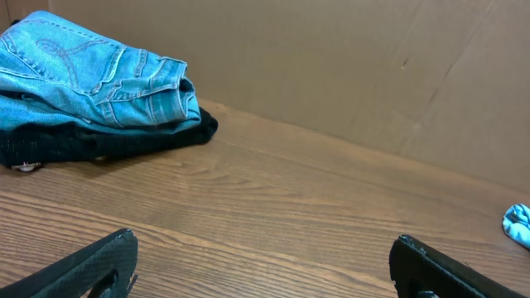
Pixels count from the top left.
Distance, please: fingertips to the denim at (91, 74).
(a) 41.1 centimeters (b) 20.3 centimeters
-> a
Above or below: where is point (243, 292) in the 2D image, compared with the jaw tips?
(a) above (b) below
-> b
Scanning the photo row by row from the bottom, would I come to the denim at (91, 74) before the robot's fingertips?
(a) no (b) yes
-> a
